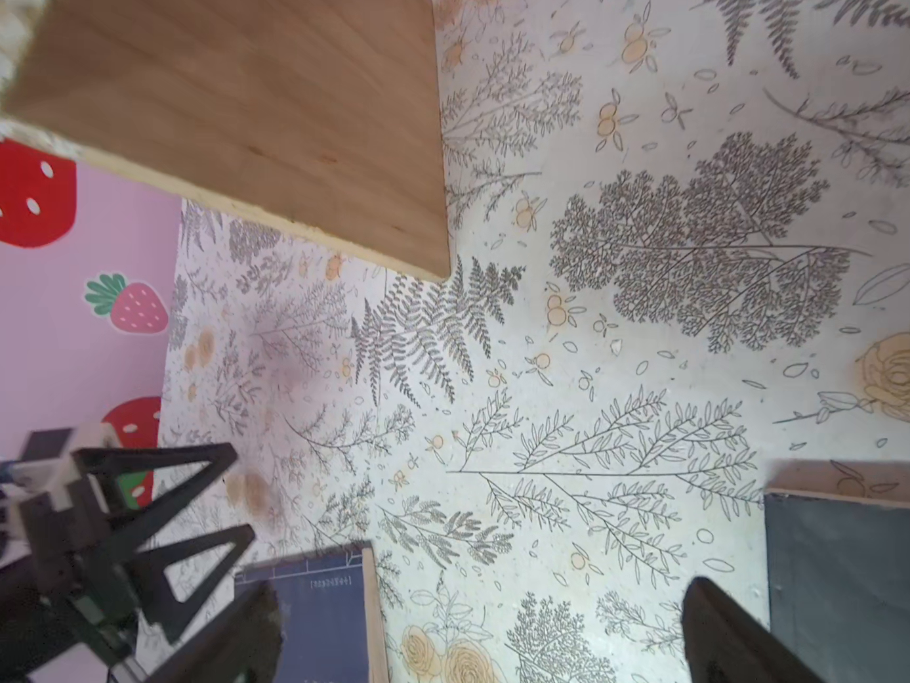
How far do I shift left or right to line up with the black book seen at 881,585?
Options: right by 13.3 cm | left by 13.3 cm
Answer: right by 13.3 cm
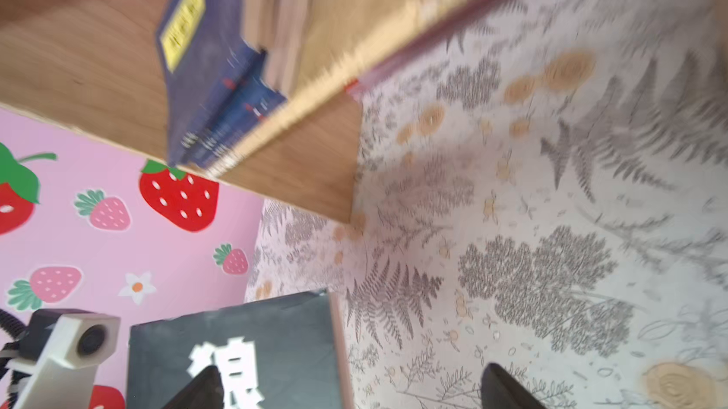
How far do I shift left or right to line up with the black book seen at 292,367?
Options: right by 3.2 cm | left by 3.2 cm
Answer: left by 3.2 cm
